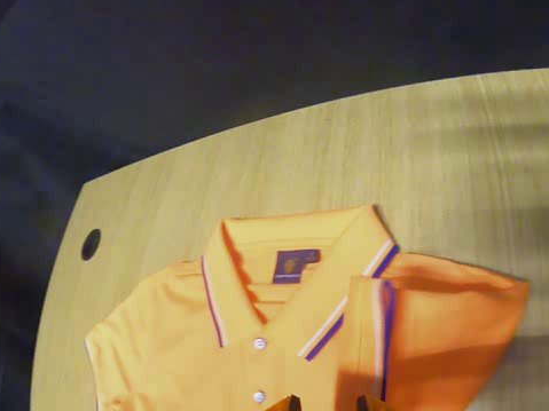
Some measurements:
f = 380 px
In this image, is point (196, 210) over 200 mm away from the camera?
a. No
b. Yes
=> b
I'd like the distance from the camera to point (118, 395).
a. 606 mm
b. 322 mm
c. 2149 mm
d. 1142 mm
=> b
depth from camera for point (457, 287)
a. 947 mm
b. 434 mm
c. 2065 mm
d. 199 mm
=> d
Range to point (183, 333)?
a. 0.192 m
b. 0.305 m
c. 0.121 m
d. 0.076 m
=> b
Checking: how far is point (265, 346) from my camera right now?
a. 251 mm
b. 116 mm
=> a
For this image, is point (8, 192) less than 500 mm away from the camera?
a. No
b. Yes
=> a
